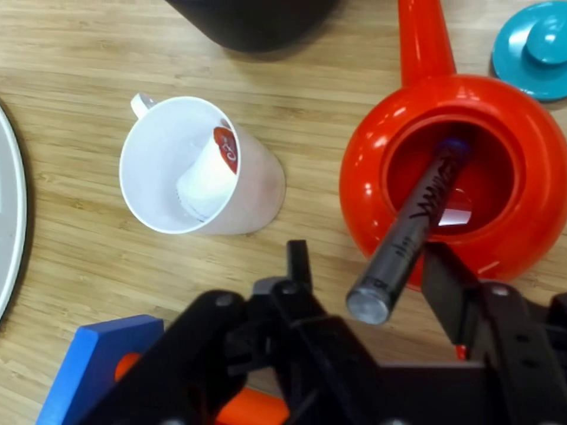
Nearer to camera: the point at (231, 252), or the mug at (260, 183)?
mug at (260, 183)

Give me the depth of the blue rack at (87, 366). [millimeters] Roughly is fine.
220

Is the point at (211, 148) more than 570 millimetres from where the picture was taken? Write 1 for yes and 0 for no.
0

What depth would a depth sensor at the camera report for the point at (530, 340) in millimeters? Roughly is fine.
94

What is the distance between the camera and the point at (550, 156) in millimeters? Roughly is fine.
172

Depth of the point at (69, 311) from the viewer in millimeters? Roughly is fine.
343

